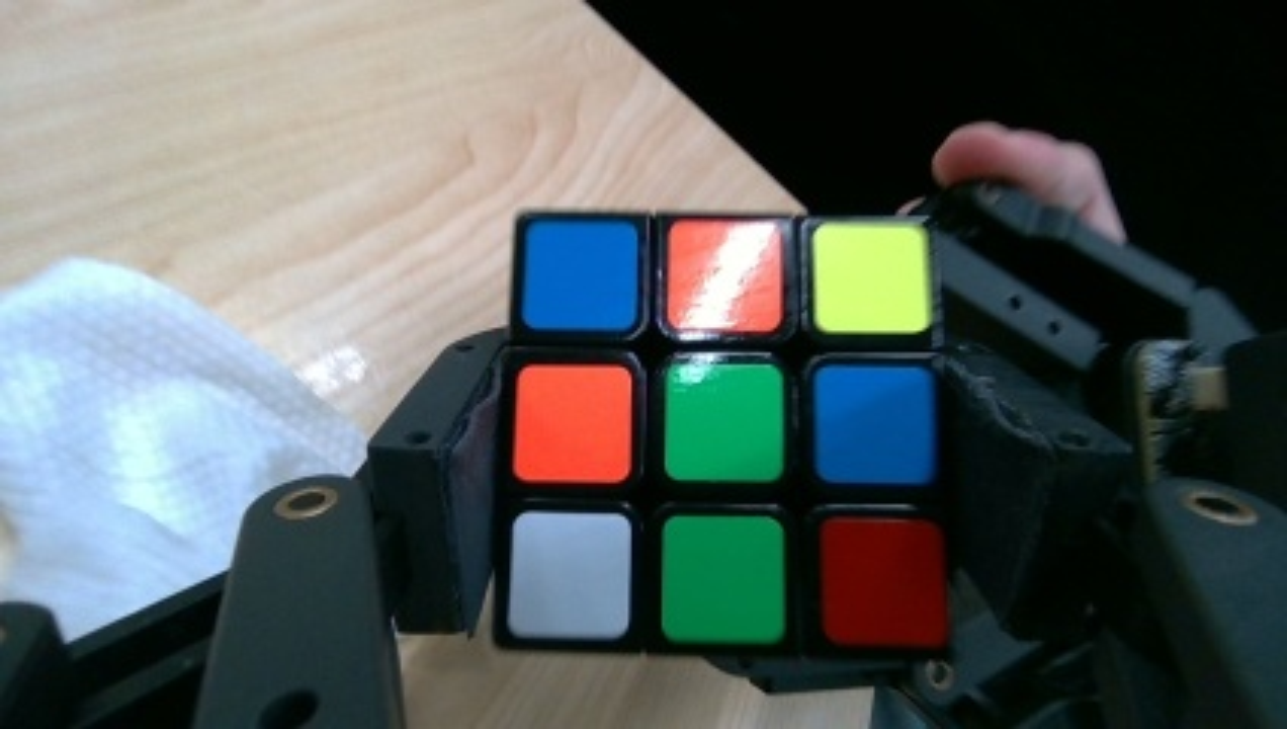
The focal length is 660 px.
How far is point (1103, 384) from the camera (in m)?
0.134
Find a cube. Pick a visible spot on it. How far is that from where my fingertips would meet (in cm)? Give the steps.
Where the fingertips would meet: pixel (701, 375), depth ≈ 11.2 cm
Cube: pixel (723, 435), depth ≈ 8.6 cm
Ahead = object depth − fingertip depth = 8.6 − 11.2 = -2.6 cm
Right of the fingertips ≈ 0.1 cm
Down from the fingertips ≈ 0.7 cm
Total distance = √(ahead² + right² + down²) = √((-2.6)² + 0.1² + 0.7²) = 2.7 cm
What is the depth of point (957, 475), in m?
0.083
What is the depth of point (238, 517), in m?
0.152
